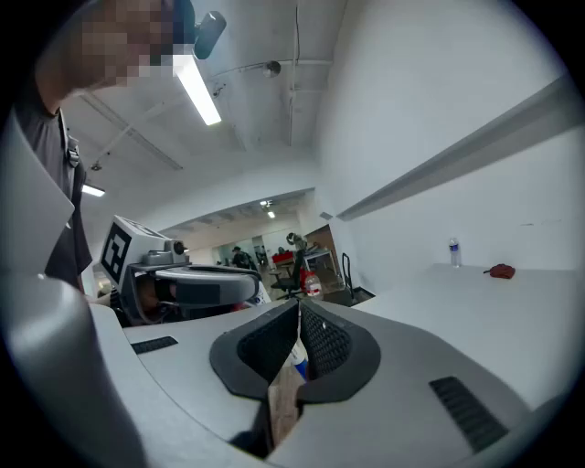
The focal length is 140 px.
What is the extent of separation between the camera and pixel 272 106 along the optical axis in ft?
5.03

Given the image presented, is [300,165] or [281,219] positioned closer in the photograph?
[300,165]

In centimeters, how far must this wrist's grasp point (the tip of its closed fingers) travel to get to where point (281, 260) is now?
430.6

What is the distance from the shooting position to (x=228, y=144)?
2.16 meters

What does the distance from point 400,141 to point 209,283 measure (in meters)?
1.11

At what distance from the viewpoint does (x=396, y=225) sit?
3.615 feet

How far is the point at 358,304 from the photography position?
27.50 inches

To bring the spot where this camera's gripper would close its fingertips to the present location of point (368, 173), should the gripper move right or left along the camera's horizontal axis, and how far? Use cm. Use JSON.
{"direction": "right", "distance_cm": 67.1}

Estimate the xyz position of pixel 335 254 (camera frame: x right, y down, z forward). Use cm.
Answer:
(95.0, 49.7, 310.6)

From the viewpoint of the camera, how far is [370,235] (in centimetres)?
158.1

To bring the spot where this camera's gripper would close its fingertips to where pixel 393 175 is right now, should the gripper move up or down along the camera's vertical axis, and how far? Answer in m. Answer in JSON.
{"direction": "up", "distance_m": 0.472}

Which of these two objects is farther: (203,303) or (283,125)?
(283,125)

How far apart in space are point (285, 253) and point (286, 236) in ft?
1.81

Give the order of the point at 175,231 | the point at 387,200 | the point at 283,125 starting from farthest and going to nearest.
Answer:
the point at 175,231 → the point at 283,125 → the point at 387,200

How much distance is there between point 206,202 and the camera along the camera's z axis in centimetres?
219.3

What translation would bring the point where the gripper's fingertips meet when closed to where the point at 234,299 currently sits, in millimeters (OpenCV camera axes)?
(-52, 12, 15)

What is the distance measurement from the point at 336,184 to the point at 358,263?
1282 millimetres

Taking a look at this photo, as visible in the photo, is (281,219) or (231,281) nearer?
(231,281)

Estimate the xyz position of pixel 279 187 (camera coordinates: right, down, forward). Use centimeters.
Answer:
(-26.2, -75.9, 223.5)

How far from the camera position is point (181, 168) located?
217.6 cm

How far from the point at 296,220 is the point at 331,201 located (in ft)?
7.46

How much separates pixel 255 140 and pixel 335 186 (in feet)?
5.43

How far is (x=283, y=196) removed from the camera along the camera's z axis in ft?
7.92

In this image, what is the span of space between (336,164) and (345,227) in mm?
1010

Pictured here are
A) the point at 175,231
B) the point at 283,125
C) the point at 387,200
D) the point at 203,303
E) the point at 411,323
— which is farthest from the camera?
the point at 175,231

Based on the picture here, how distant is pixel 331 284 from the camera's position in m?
2.85

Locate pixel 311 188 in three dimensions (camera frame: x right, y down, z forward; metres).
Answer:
(0.279, -0.760, 2.286)
